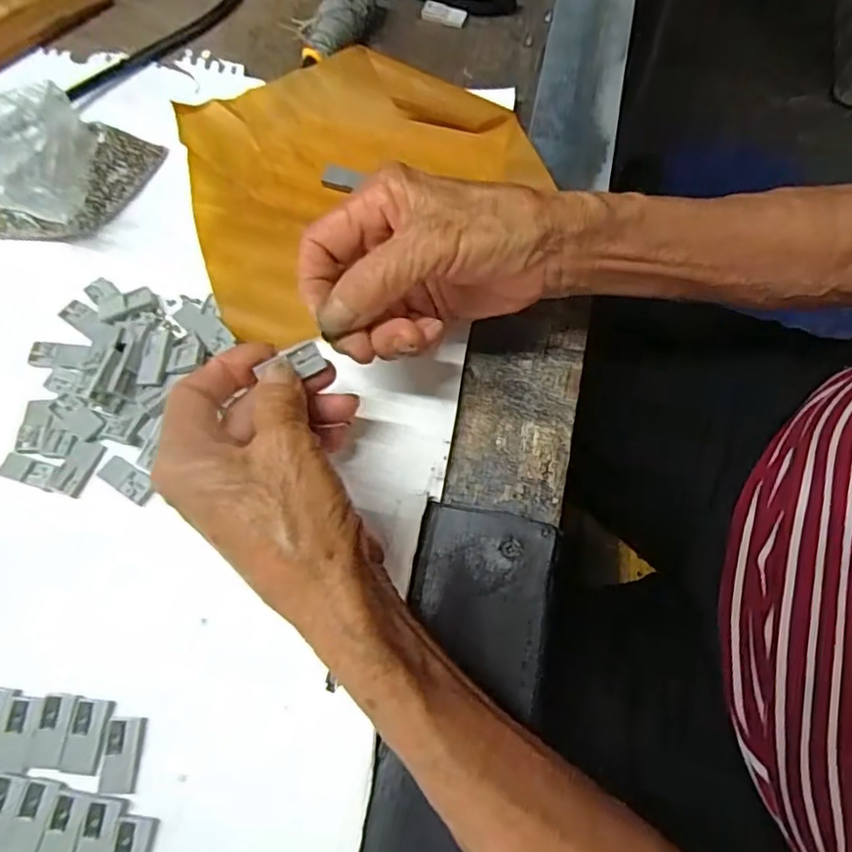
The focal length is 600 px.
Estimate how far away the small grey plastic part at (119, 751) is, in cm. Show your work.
Opposite edges: (129, 717), (114, 794)
Physical span ≈ 3.2 cm
Span in the image = √((129 - 114)² + (794 - 717)²) = 78 px
Depth = focal length × physical span / span in the image = 600 × 3.2 / 78 = 24.6 cm
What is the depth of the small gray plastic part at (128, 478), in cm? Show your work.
Opposite edges: (105, 463), (151, 496)
Physical span ≈ 2.7 cm
Span in the image = √((151 - 105)² + (496 - 463)²) = 57 px
Depth = focal length × physical span / span in the image = 600 × 2.7 / 57 = 28.4 cm
